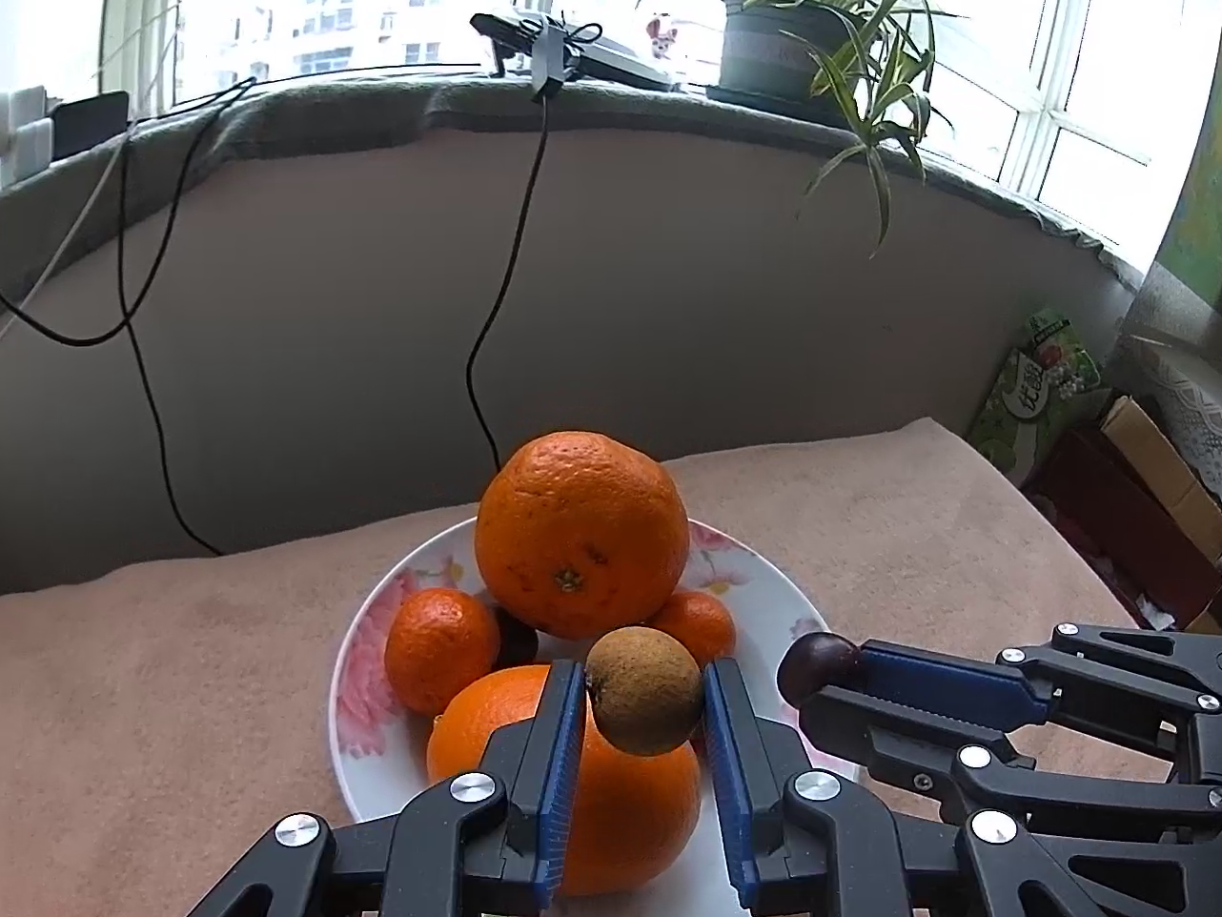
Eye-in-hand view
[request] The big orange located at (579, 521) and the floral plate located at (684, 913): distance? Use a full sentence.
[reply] The Euclidean distance from the big orange located at (579, 521) to the floral plate located at (684, 913) measures 12.2 centimeters.
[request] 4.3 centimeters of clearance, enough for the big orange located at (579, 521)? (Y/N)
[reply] N
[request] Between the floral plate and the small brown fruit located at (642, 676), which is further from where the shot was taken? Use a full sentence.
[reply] As for the small brown fruit located at (642, 676) and the floral plate, the farther away is the floral plate.
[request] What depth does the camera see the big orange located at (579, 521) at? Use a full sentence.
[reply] Seen from the camera, the big orange located at (579, 521) lies at a depth of 17.7 centimeters.
